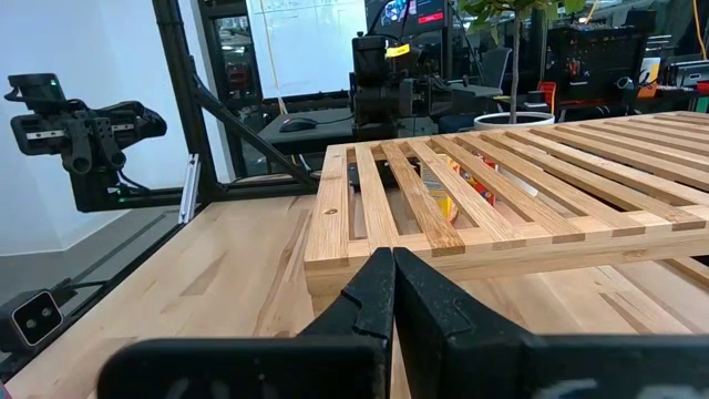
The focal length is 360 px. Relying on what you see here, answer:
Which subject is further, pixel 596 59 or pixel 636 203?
pixel 596 59

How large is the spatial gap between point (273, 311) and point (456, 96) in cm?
43.1

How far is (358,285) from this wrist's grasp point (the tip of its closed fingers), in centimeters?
3.3

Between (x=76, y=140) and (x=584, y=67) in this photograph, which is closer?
(x=76, y=140)

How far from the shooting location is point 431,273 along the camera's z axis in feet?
0.280

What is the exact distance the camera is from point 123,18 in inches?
108.19

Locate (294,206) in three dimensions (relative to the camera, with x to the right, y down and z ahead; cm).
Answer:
(-13.6, 1.2, 72.3)

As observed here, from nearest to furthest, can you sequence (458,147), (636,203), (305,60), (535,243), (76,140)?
(535,243) → (636,203) → (458,147) → (76,140) → (305,60)

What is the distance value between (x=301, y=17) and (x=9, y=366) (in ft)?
11.330

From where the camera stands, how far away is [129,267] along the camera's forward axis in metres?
0.531

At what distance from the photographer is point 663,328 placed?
0.331m

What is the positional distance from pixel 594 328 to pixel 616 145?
17.2cm

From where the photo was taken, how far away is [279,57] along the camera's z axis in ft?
11.298

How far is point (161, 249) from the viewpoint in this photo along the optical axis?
1.917 ft

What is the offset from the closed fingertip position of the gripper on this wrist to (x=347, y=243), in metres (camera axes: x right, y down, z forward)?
(-0.018, 0.002, 0.068)

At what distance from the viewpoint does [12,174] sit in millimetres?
2330

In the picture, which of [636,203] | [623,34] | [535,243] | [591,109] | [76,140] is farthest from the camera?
[591,109]

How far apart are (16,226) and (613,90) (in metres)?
4.160

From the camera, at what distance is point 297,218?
657 millimetres

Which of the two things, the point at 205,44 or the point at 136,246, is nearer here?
the point at 136,246

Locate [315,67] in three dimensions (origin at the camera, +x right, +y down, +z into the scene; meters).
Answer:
(-0.456, -1.290, 3.476)

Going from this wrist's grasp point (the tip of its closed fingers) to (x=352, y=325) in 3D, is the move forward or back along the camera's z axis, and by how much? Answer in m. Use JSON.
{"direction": "back", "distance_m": 0.048}

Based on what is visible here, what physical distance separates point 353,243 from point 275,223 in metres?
0.497

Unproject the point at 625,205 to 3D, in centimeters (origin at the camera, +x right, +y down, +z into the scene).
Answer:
(14.3, 0.3, 19.4)

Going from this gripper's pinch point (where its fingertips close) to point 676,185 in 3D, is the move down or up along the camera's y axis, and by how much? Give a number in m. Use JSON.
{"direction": "up", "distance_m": 0.027}

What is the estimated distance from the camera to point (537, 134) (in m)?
0.366

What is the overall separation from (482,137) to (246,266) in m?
0.355
